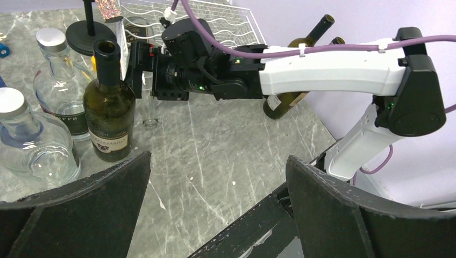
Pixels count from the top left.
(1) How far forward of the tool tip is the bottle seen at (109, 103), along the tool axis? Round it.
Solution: Roughly 16 centimeters.
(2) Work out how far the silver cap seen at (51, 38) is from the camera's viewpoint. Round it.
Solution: Maybe 30 centimeters.
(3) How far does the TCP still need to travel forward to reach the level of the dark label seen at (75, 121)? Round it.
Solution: Looks like 19 centimeters.
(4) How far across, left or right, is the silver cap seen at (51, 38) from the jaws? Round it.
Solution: Close to 23 centimeters to the left.
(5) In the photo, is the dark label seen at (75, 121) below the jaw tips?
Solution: No.
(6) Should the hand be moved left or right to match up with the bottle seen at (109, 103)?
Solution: Confirmed: left.
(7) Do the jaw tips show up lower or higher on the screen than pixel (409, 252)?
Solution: In the image, the jaw tips appear higher than pixel (409, 252).
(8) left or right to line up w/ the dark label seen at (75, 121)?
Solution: Left, as far as I can tell.
